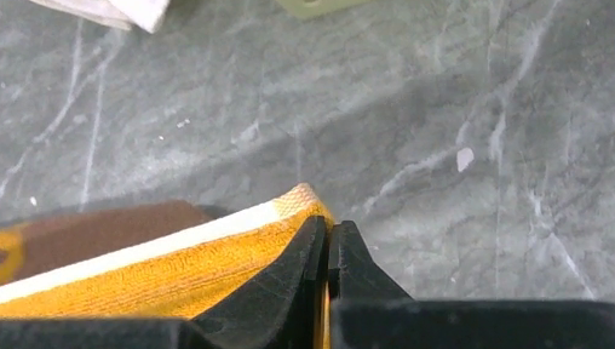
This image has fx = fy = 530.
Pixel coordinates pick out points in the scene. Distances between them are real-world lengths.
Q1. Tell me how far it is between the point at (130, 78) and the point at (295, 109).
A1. 10.1 cm.

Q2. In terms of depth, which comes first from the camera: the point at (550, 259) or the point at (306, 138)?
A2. The point at (550, 259).

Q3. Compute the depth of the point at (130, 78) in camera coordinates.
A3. 30.0 cm.

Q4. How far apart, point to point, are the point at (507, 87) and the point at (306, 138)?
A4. 9.9 cm.

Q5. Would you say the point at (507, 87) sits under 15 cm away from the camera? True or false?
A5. False.

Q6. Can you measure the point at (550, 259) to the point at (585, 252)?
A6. 1.5 cm.

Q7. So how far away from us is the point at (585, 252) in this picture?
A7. 21.5 cm.

